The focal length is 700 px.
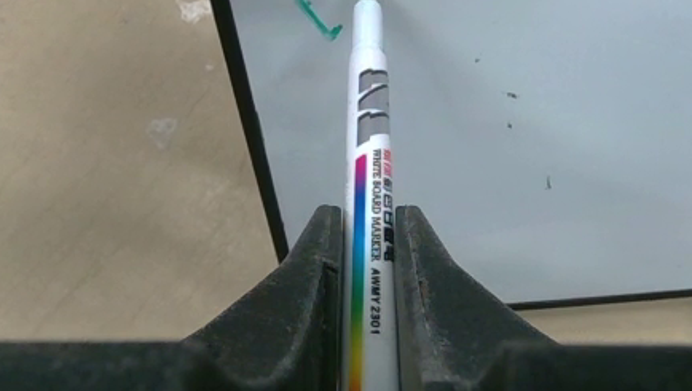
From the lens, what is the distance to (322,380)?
0.083m

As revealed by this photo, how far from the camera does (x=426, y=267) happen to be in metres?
0.107

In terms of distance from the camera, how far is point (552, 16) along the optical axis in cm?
20.9

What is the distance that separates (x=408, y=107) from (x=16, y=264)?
235 millimetres

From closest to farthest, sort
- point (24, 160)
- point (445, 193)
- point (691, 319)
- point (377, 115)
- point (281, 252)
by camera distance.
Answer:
point (377, 115) → point (445, 193) → point (281, 252) → point (691, 319) → point (24, 160)

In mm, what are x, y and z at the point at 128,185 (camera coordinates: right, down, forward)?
(-112, -5, 364)

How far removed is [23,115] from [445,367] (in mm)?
359

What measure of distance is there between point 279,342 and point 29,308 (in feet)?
1.044

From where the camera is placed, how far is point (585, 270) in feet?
0.995

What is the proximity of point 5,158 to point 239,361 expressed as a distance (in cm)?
34.1

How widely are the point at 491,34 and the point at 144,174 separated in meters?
0.216

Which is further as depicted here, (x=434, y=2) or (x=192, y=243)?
(x=192, y=243)

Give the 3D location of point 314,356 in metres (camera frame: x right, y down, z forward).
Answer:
(-0.003, 0.018, 0.078)

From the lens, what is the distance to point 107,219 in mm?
362

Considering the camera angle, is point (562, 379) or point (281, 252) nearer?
point (562, 379)

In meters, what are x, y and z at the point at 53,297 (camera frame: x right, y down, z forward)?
(-0.146, 0.051, 0.357)

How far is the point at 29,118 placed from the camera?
37.2 centimetres

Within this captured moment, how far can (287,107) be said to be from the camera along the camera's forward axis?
23.8cm

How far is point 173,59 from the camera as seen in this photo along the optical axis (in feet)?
1.223

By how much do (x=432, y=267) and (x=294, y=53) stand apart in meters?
0.131

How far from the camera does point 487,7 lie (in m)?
0.207

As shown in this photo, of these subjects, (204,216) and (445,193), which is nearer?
(445,193)

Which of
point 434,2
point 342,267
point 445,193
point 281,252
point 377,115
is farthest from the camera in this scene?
point 281,252
